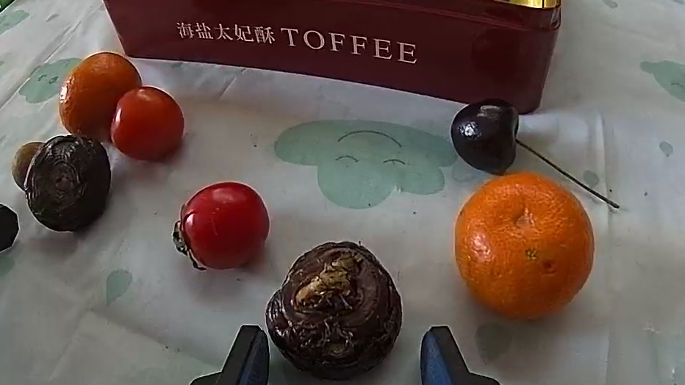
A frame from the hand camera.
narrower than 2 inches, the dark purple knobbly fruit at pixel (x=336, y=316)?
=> yes
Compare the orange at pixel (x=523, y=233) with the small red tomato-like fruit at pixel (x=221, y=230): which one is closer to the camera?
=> the orange
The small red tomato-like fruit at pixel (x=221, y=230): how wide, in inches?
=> 1.2 inches
